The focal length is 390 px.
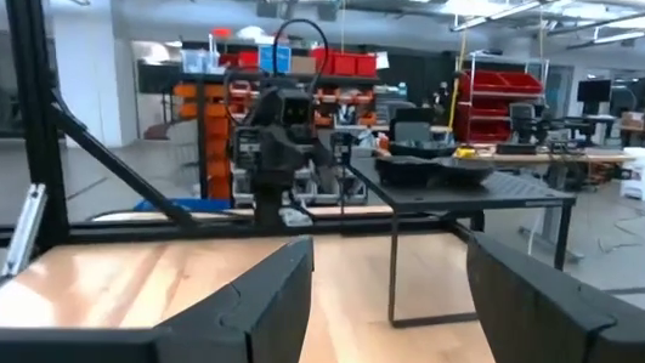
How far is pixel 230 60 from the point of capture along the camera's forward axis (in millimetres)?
2705

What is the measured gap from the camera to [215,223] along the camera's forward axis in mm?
750

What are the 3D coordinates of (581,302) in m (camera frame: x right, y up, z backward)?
(0.044, -0.020, -0.063)

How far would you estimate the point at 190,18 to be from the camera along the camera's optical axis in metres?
5.001

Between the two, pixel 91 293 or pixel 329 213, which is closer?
pixel 91 293

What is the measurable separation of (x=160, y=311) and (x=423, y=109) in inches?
88.12

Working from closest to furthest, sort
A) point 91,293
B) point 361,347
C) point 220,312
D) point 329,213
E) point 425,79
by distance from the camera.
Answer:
point 220,312
point 361,347
point 91,293
point 329,213
point 425,79

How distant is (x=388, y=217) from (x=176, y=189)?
2.471 m

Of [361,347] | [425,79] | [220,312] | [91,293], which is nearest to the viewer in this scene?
[220,312]

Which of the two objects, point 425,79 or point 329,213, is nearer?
point 329,213

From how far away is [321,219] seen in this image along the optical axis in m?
0.805

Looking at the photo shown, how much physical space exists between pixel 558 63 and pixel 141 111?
17.282ft

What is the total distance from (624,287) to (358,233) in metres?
2.389

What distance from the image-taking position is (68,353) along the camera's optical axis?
1.46 inches

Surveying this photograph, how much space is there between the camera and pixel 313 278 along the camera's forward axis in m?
0.581

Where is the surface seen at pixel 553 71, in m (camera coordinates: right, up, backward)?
(2.908, 1.393, -4.740)

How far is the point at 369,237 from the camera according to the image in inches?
29.79

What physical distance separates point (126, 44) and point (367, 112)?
3.931 meters

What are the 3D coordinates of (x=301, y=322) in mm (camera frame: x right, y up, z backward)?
(-5, -32, -91)

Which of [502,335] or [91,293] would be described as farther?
[91,293]

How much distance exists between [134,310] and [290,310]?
0.490 metres

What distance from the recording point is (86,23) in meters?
4.923

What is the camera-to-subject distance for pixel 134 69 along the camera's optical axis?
5038 mm
